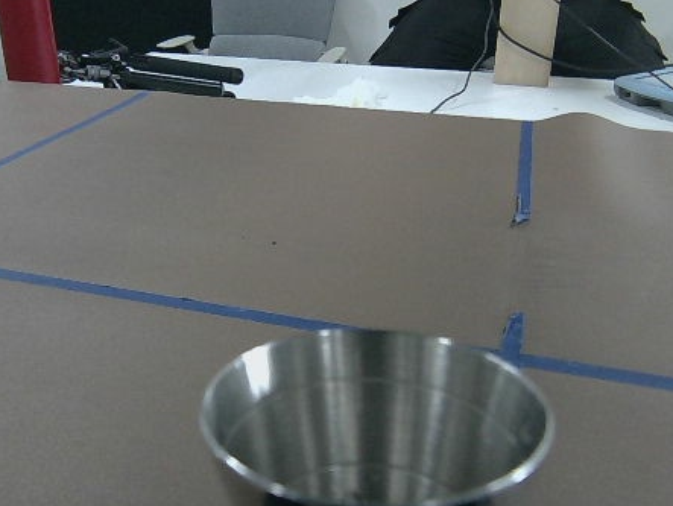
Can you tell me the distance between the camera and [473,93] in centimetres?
119.1

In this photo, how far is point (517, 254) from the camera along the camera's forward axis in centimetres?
42.8

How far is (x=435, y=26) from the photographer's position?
1507 mm

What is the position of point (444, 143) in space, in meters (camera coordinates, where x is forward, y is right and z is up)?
(0.615, 0.093, 0.095)

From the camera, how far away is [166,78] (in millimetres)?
1001

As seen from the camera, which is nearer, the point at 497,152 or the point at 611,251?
the point at 611,251

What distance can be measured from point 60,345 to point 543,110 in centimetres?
92.3

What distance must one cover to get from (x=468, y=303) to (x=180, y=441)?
17.1 centimetres

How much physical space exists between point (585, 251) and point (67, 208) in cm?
34.0

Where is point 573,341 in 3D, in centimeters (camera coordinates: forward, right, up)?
(34.8, 11.4, -4.2)

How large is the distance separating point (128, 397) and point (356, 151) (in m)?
0.347

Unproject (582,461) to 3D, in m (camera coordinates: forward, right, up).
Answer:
(0.275, 0.093, -0.079)

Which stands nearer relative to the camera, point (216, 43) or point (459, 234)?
point (459, 234)

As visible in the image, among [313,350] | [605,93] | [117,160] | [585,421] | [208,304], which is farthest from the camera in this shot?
[605,93]

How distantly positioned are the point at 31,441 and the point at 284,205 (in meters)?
0.253

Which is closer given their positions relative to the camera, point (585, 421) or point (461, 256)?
point (585, 421)

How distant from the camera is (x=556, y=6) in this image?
118.0 centimetres

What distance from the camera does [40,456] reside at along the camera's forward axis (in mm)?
268

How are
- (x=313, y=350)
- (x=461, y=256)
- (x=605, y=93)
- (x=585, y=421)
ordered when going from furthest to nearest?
1. (x=605, y=93)
2. (x=461, y=256)
3. (x=585, y=421)
4. (x=313, y=350)

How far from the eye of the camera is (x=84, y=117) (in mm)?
678

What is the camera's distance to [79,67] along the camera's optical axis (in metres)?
0.955

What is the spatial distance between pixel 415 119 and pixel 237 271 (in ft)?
1.103

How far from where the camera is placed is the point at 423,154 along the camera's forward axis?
1.935 ft
